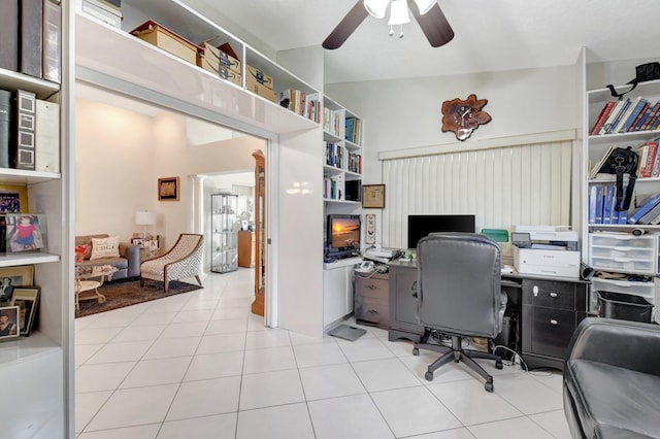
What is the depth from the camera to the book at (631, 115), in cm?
231.1
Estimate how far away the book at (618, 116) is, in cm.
235.3
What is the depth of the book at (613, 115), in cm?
236.9
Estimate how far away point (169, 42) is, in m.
1.592
